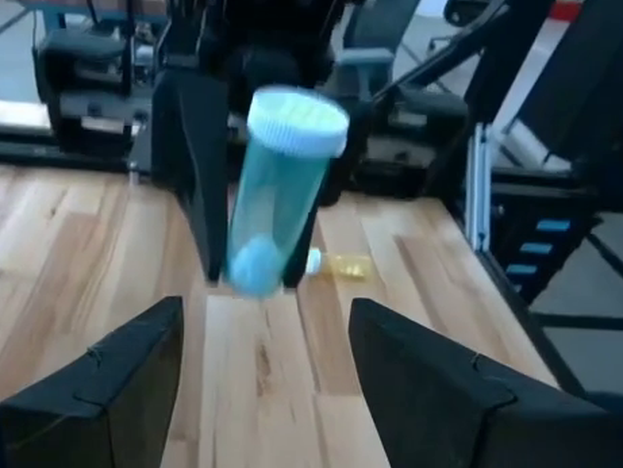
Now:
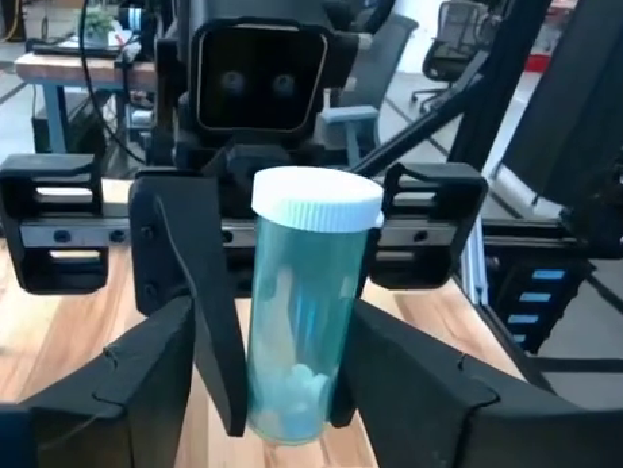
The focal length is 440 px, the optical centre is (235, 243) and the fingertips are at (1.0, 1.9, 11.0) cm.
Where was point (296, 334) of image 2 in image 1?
[270, 216]
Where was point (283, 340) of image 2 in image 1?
[260, 217]
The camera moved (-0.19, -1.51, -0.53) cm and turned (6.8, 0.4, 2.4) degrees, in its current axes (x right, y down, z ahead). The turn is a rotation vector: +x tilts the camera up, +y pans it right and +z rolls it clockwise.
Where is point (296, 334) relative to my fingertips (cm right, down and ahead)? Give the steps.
Match in image 1: (270, 216)
Lens distortion: small
Without the rotation = (270, 216) rotated by (-6.8, -0.4, -2.4) degrees = (267, 267)
Disparity in y = 267 - 334 = -67 px
Pixels from centre = 267 - 243 = 24 px
Depth = (focal length * move down - pixels from centre * move ahead) / disparity = (440 * (-1.51) - 24 * (-0.53)) / (-67) = (-664.4 - (-12.72)) / (-67) = -651.68 / (-67) = 9.7 cm
Right of the camera = (x - centre x) * depth / focal length = (296 - 235) * 9.7 / 440 = 1.3 cm
Down from the camera = (y - centre y) * depth / focal length = (334 - 243) * 9.7 / 440 = 2.0 cm
Offset = (right, down, depth) - fingertips = (1.3, 2.0, 9.7) - (1.0, 1.9, 11.0) = (0.3, 0.1, -1.3) cm
Between the fingers? yes
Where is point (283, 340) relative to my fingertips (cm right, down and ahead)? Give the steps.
Match in image 1: (260, 217)
Lens distortion: small
Without the rotation = (260, 217) rotated by (-6.8, -0.4, -2.4) degrees = (257, 268)
Disparity in y = 268 - 340 = -72 px
Pixels from centre = 268 - 243 = 25 px
Depth = (focal length * move down - pixels from centre * move ahead) / disparity = (440 * (-1.51) - 25 * (-0.53)) / (-72) = (-664.4 - (-13.25)) / (-72) = -651.15 / (-72) = 9.0 cm
Right of the camera = (x - centre x) * depth / focal length = (283 - 235) * 9.0 / 440 = 1.0 cm
Down from the camera = (y - centre y) * depth / focal length = (340 - 243) * 9.0 / 440 = 2.0 cm
Offset = (right, down, depth) - fingertips = (1.0, 2.0, 9.0) - (1.0, 1.9, 11.0) = (0.0, 0.1, -2.0) cm
Between the fingers? yes
